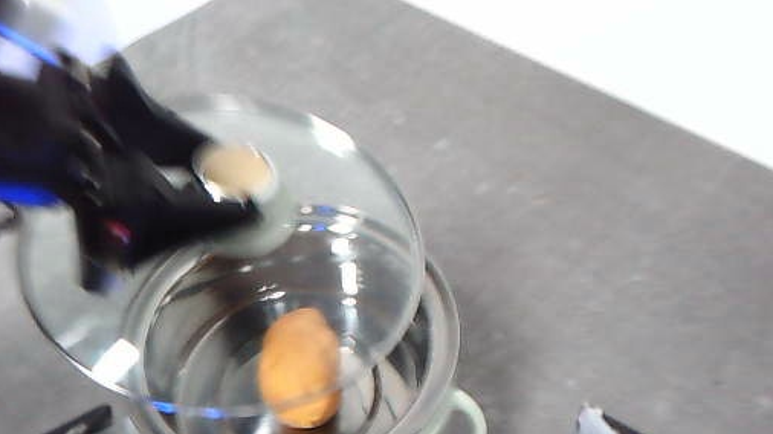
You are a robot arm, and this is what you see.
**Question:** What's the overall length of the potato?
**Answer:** approx. 0.091m

